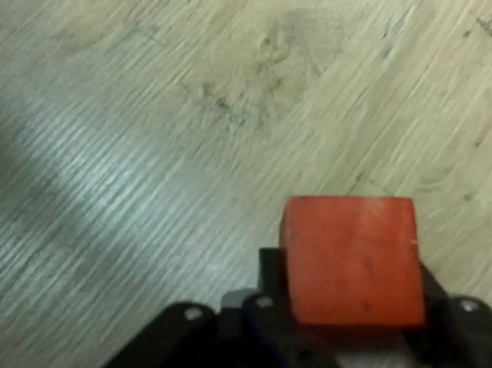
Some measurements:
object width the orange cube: 0.04 meters.
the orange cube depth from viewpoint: 0.14 meters.
